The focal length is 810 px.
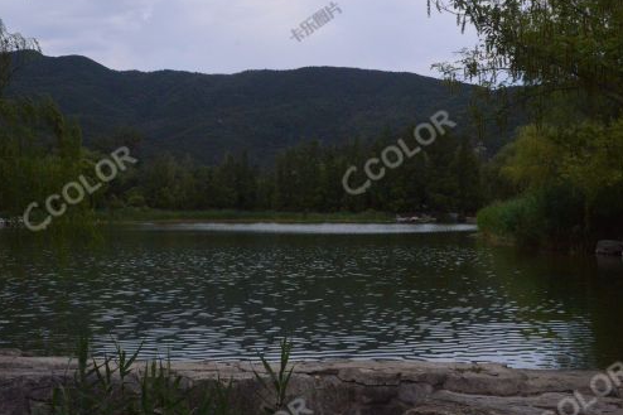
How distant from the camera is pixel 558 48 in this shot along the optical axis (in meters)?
8.44

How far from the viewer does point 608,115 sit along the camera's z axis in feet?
49.1

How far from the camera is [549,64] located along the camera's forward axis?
8808 millimetres

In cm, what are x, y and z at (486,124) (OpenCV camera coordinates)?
(204, -98, 954)

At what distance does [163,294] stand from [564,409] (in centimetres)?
1500

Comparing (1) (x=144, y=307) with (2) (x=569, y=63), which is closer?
(2) (x=569, y=63)

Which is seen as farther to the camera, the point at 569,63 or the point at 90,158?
the point at 569,63

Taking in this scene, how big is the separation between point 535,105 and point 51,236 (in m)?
5.77

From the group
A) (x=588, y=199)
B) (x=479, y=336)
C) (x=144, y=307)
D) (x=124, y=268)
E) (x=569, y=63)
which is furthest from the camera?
(x=588, y=199)

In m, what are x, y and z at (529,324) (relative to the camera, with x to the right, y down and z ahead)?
(3.88, 2.09, 14.82)

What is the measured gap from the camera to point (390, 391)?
5115 millimetres

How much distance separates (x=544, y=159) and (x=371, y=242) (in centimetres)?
1029

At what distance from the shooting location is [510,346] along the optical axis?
12.7 m

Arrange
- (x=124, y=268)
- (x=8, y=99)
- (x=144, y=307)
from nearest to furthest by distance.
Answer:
(x=8, y=99)
(x=144, y=307)
(x=124, y=268)

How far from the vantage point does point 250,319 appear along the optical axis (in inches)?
595

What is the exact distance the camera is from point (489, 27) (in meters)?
9.13

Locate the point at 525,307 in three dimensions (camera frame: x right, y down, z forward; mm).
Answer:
(4384, 2037, 17028)

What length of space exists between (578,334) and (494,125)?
5569mm

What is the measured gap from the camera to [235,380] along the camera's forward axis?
4.85m

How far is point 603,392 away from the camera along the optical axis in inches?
198

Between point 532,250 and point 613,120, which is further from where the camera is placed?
point 532,250

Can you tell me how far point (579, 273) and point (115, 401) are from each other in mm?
22848

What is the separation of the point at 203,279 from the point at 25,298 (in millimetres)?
5703
